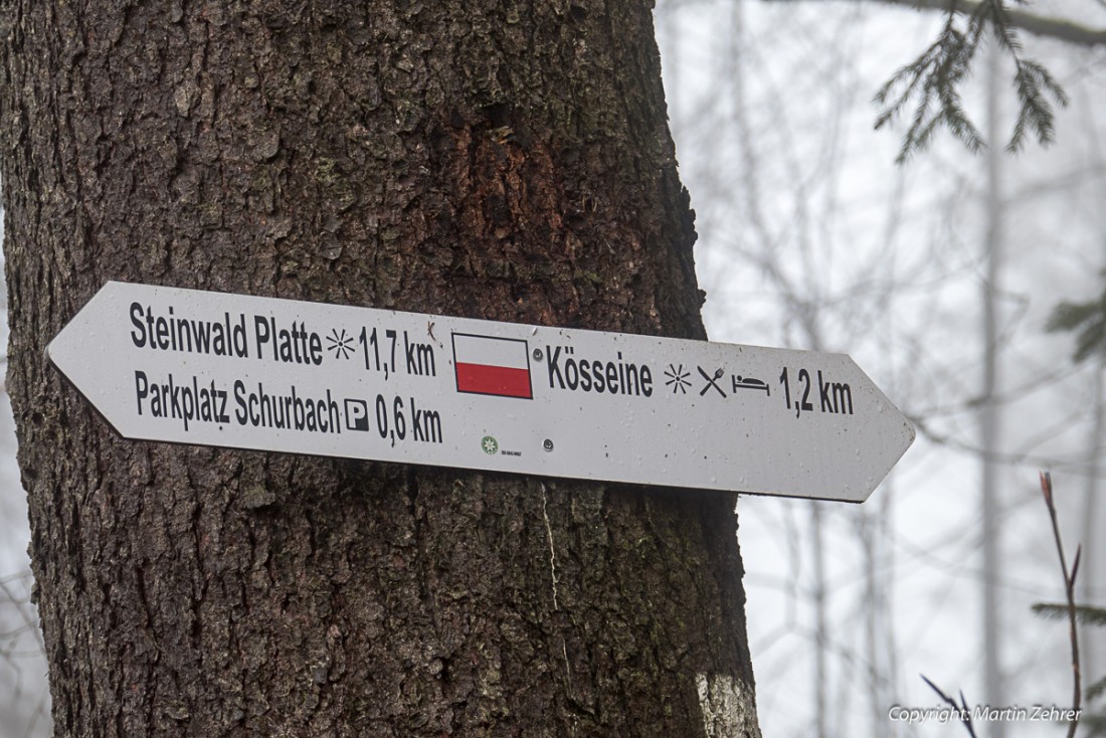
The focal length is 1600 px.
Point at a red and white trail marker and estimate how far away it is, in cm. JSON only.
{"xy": [478, 395], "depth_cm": 109.8}
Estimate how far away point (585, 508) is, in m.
1.105
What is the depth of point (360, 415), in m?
1.067
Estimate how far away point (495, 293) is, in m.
1.119
